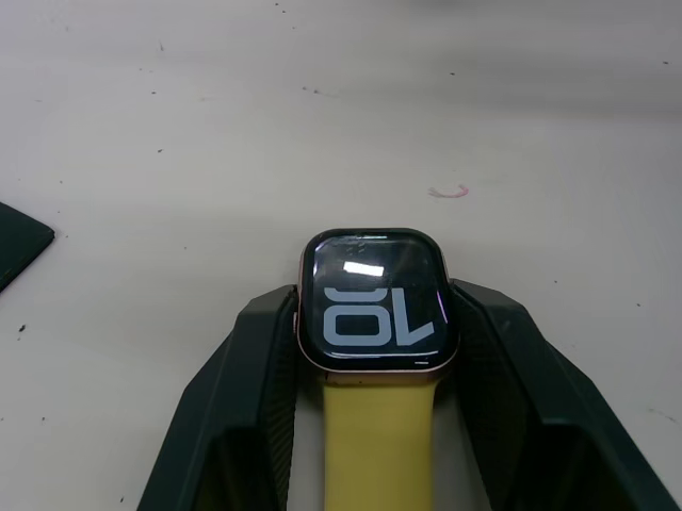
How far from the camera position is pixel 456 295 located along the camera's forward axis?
0.09m

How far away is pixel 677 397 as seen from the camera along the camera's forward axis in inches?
3.54

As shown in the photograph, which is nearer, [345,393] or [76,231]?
[345,393]

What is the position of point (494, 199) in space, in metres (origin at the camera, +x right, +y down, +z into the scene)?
(0.045, -0.015, 0.119)

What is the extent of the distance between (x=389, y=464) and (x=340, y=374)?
0.061 feet

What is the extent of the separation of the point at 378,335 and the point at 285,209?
50 millimetres

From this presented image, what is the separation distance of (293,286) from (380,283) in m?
0.02

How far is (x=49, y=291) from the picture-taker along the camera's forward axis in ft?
0.36

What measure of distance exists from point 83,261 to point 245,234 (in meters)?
0.04

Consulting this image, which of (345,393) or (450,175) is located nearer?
(345,393)

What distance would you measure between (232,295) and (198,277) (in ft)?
0.04

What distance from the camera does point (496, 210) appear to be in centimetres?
11.7

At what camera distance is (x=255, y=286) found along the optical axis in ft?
0.36

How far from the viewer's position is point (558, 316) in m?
0.10

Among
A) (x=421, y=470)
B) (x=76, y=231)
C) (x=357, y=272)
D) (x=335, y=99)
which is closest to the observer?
(x=421, y=470)

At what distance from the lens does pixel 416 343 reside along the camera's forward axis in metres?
0.08

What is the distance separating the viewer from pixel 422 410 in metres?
0.08

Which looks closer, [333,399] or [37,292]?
[333,399]

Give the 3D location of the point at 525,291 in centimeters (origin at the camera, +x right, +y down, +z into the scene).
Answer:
(4.7, 0.9, 10.6)

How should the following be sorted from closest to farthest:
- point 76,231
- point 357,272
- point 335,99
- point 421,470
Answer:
point 421,470
point 357,272
point 76,231
point 335,99

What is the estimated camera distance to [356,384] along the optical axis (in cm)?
8.5

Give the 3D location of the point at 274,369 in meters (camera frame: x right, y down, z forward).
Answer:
(-0.010, 0.019, 0.068)
